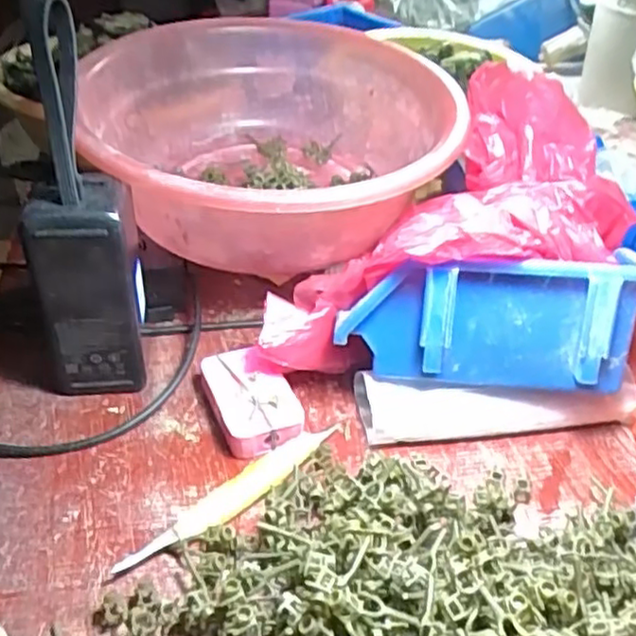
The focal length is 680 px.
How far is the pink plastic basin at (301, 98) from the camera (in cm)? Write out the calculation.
Opposite edges: (76, 150), (462, 150)
Physical span ≈ 26.9 cm
Span in the image = 462 - 76 = 386 px
Depth = focal length * physical span / span in the image = 680 * 26.9 / 386 = 47.4 cm
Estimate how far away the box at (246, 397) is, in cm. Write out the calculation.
Opposite edges: (224, 352), (268, 451)
Physical span ≈ 6.7 cm
Span in the image = sqrt((268 - 224)^2 + (451 - 352)^2) = 108 px
Depth = focal length * physical span / span in the image = 680 * 6.7 / 108 = 42.2 cm
